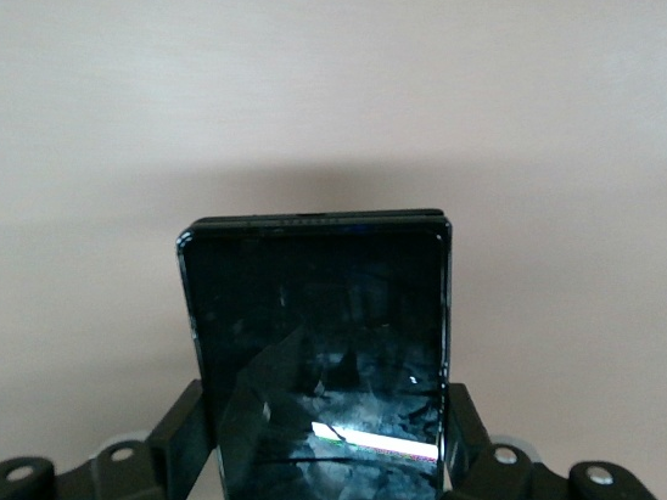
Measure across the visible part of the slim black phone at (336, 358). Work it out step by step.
Actual span ≈ 7.1 cm
Endpoints: (199, 358), (447, 358)
Span in pixels = 447 - 199 = 248 px
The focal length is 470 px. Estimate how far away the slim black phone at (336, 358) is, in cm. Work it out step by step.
Distance from the camera = focal length * actual span / span in pixels = 470 * 7.1 / 248 = 13.5 cm
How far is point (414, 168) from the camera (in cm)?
24.3
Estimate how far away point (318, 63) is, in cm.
22.6
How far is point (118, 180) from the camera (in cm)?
22.1
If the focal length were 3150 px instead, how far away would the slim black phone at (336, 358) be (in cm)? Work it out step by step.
Distance from the camera = focal length * actual span / span in pixels = 3150 * 7.1 / 248 = 90.2 cm
